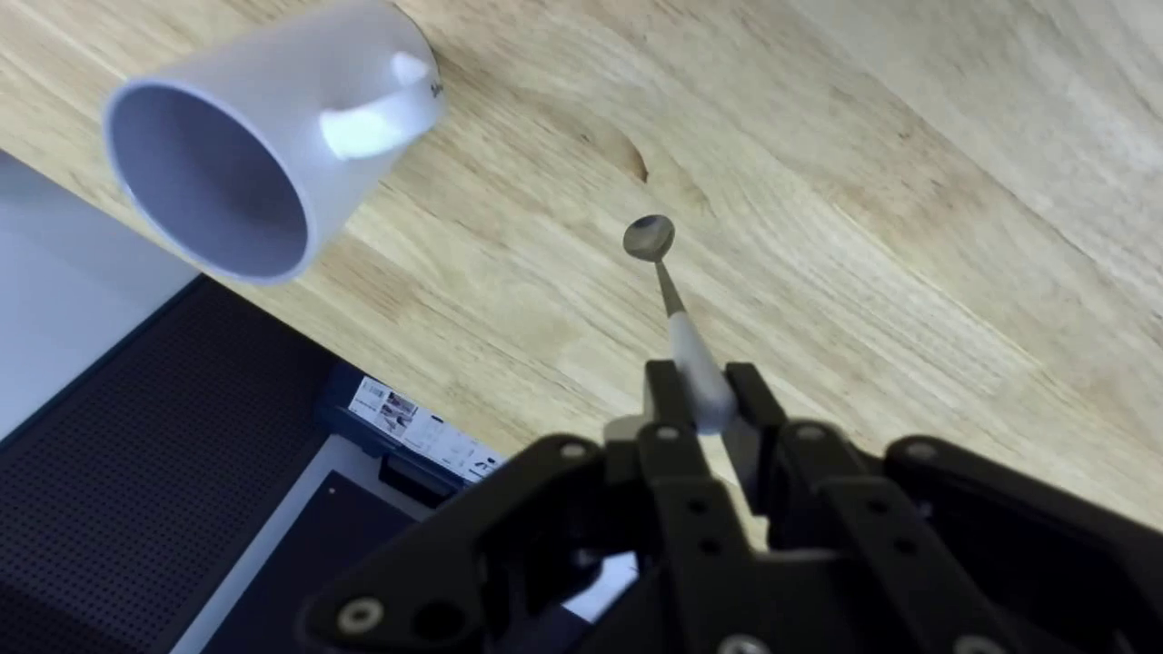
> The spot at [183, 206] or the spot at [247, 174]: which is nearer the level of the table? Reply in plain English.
It's the spot at [247, 174].
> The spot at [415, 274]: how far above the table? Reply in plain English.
Its height is 0.0 cm.
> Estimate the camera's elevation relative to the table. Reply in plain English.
It's 30.0 cm up.
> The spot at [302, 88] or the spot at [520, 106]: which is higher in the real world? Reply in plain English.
It's the spot at [302, 88].
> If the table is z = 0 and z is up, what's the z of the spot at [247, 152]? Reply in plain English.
It's 8.3 cm up.
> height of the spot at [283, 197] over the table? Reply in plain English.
It's 8.6 cm up.
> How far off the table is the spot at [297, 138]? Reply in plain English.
It's 12.2 cm up.
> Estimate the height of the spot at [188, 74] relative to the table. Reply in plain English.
It's 12.4 cm up.
